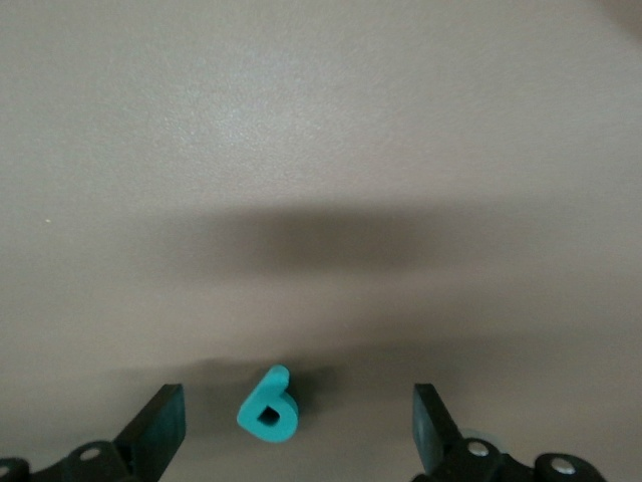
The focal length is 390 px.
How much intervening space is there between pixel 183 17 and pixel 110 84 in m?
0.041

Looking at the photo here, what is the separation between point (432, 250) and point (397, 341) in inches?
1.80

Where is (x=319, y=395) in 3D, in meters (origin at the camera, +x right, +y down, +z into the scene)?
(-0.002, 0.071, 0.184)

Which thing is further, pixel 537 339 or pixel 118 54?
pixel 537 339

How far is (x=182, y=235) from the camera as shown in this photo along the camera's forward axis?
0.170 m

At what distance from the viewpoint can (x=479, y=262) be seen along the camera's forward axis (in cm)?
17.7

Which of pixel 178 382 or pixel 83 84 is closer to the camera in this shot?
pixel 83 84

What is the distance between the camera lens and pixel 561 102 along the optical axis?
0.550 feet

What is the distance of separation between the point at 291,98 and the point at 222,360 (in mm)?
121

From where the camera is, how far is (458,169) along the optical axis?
0.170 m

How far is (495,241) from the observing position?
0.578ft

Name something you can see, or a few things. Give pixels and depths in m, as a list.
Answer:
- teal letter (270, 412): 0.182 m

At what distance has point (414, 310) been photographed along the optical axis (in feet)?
0.589

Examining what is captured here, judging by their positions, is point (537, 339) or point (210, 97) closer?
point (210, 97)

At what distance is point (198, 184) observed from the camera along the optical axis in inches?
6.56

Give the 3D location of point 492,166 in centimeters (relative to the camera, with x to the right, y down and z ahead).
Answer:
(7.4, -3.5, 17.1)

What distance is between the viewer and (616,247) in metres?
0.178

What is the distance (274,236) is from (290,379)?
0.068 metres
